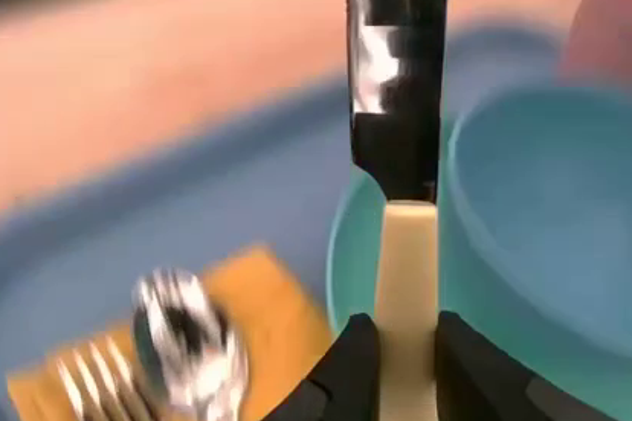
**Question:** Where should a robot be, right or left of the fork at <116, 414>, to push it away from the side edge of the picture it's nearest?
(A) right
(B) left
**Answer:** (B)

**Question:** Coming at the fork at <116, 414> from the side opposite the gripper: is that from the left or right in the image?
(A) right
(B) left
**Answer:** (B)

